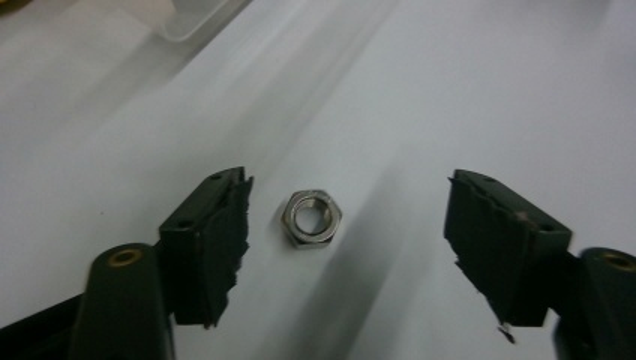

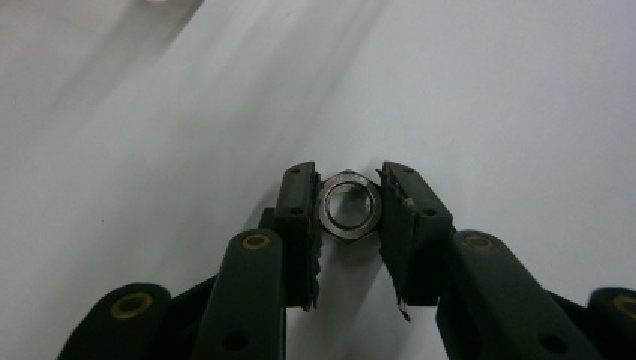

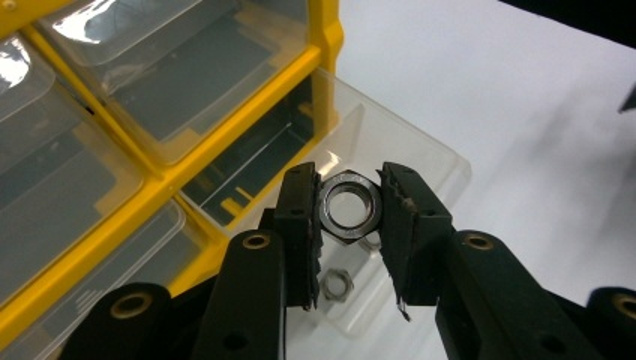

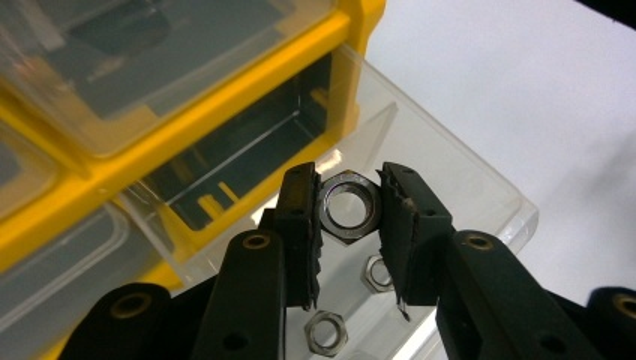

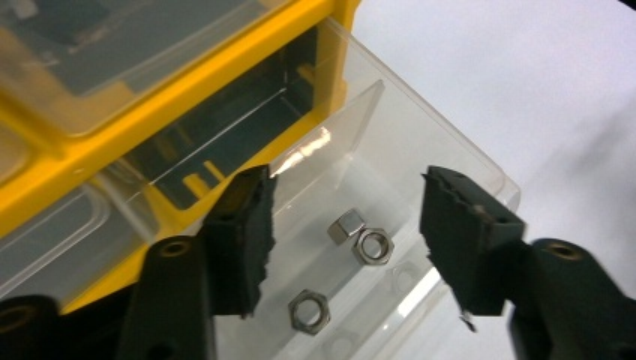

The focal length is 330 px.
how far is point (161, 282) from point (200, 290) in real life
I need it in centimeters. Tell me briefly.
0.8 centimeters
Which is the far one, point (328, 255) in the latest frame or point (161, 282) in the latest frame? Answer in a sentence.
My answer is point (328, 255) in the latest frame.
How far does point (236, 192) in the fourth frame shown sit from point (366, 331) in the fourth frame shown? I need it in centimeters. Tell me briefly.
Around 11.8 centimeters.
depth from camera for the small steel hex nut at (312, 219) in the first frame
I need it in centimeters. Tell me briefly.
Estimated at 13.4 centimeters.
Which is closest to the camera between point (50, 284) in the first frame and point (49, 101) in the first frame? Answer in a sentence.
Pretty sure it's point (50, 284) in the first frame.
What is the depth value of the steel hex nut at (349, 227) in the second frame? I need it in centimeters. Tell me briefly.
Somewhere near 9.5 centimeters.
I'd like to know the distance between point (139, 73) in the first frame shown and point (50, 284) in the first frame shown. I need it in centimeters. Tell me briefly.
approx 9.4 centimeters
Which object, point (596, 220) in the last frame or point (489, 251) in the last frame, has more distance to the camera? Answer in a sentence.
I'd go with point (596, 220) in the last frame.
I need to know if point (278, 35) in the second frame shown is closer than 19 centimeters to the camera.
Yes.
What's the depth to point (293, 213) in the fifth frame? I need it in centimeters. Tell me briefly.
22.1 centimeters.
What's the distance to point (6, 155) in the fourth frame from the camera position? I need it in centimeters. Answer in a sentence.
The depth is 8.7 centimeters.
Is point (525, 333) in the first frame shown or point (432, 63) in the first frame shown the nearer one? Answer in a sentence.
Point (525, 333) in the first frame shown is closest.
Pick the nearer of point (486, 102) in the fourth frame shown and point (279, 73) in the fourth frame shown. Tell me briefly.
point (279, 73) in the fourth frame shown
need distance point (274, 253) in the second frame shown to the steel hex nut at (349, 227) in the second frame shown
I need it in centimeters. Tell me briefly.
Looks like 3.5 centimeters.
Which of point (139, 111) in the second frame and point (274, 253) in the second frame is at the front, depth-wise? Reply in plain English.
Point (274, 253) in the second frame, by the look of it.
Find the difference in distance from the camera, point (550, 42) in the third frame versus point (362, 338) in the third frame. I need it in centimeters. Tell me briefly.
14.0 centimeters behind.
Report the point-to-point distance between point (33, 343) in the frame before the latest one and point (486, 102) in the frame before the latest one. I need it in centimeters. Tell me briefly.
Around 33.8 centimeters, point to point.
